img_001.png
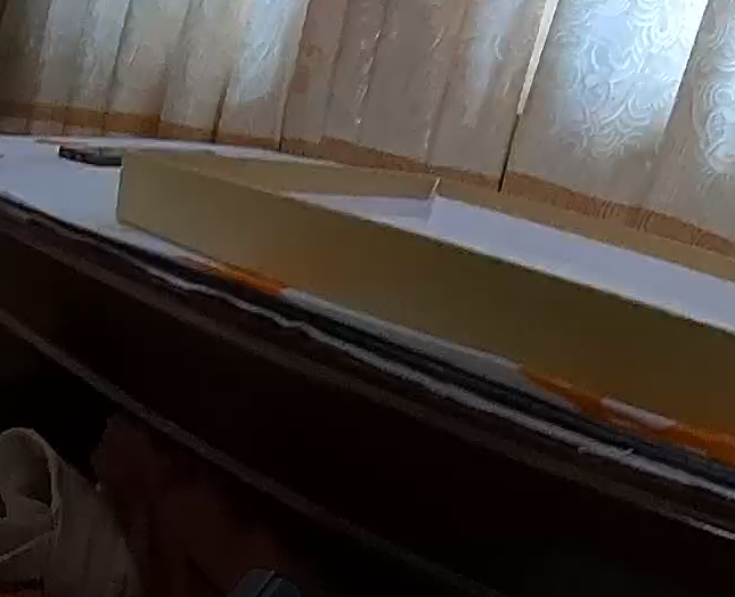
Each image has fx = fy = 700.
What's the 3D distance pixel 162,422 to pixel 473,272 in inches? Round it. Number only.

4

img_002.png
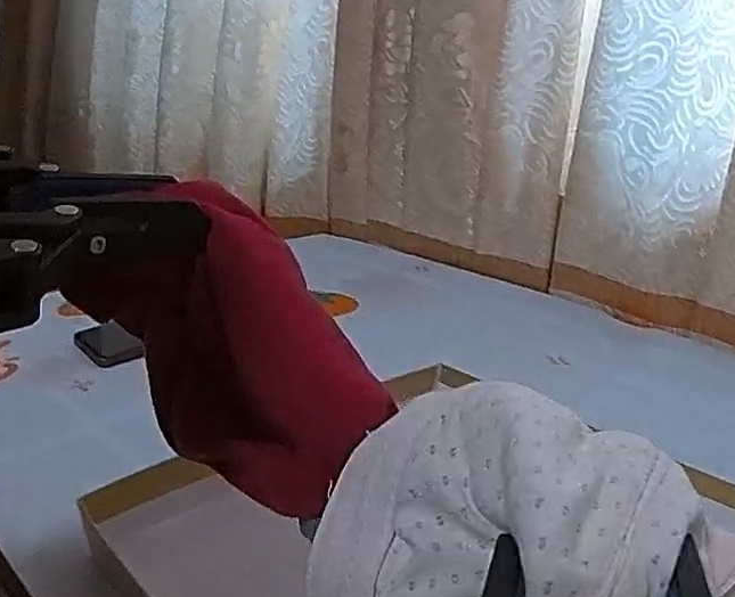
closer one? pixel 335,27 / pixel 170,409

pixel 170,409

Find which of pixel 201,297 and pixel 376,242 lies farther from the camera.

pixel 376,242

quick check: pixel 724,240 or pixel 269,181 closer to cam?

pixel 724,240

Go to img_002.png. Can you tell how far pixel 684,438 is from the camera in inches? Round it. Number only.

16

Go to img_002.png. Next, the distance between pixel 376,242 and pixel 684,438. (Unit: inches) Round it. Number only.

20

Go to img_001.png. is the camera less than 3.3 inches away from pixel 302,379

No.

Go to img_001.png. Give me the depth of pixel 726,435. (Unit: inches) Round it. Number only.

5

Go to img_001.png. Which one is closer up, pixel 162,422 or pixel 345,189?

pixel 162,422

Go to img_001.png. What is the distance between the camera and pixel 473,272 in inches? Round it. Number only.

7

